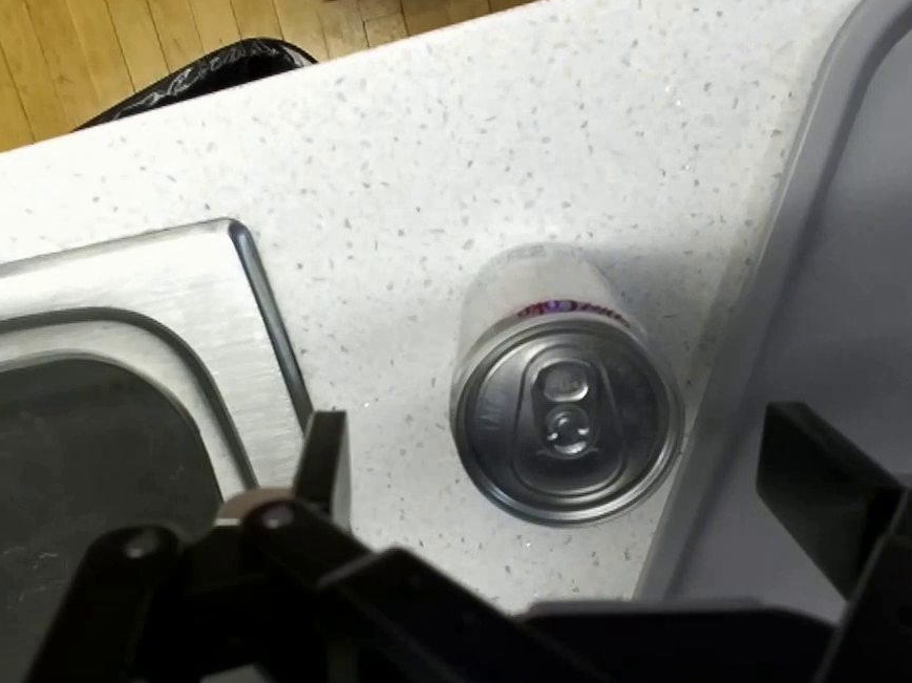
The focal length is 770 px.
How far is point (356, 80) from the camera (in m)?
0.265
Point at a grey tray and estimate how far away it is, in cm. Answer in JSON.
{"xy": [905, 323], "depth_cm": 26.7}
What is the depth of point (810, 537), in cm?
14.2
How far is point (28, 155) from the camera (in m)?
0.284
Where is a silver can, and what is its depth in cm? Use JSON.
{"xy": [565, 393], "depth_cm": 18.0}
